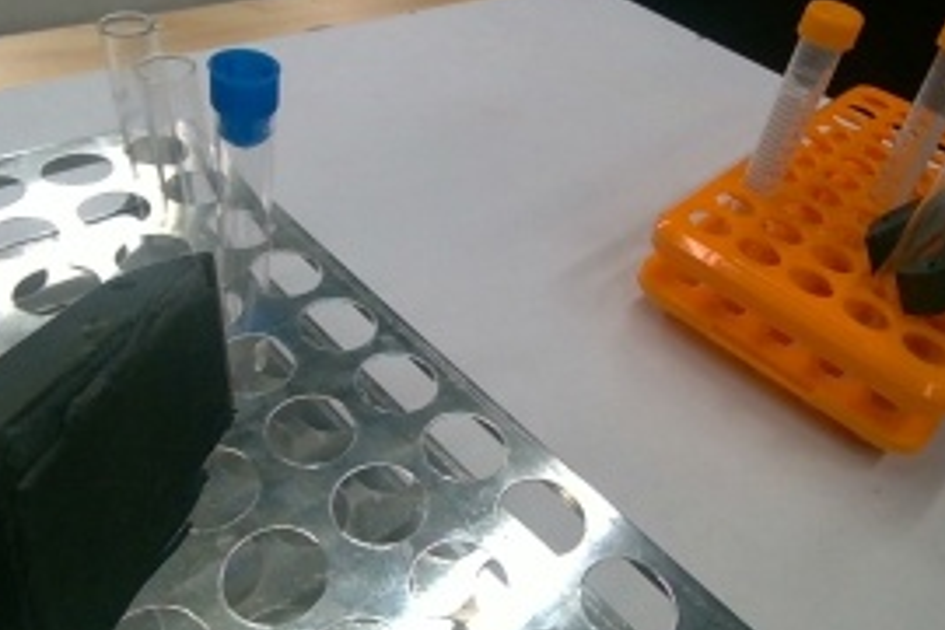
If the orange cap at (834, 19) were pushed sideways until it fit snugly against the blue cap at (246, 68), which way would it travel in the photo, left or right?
left
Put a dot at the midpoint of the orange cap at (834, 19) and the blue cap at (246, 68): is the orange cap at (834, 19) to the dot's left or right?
right
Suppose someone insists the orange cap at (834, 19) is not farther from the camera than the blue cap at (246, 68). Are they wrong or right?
wrong
